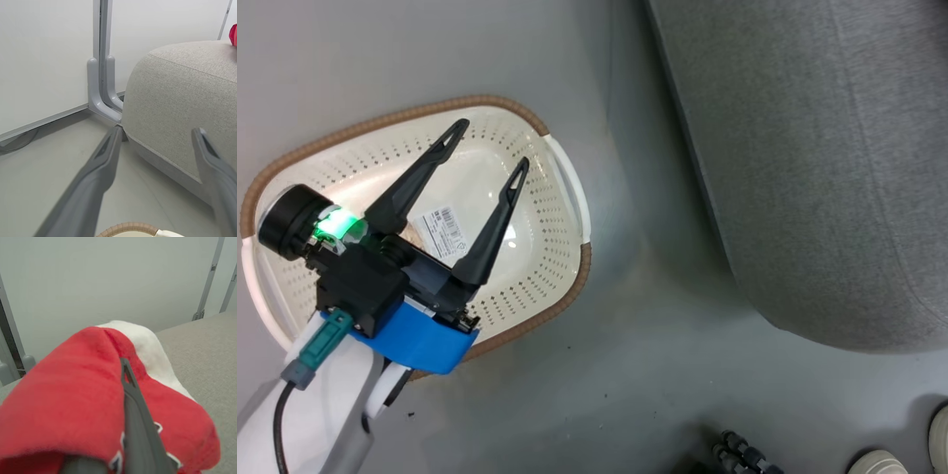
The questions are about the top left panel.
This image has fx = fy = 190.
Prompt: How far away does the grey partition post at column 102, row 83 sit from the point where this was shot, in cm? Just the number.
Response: 75.1

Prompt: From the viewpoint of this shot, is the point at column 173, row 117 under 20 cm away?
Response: no

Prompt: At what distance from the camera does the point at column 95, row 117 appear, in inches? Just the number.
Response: 31.3

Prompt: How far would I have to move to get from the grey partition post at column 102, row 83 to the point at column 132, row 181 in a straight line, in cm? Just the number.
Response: 39.5

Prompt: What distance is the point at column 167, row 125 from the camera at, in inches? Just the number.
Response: 15.4

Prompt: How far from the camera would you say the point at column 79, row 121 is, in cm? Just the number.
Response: 77.0

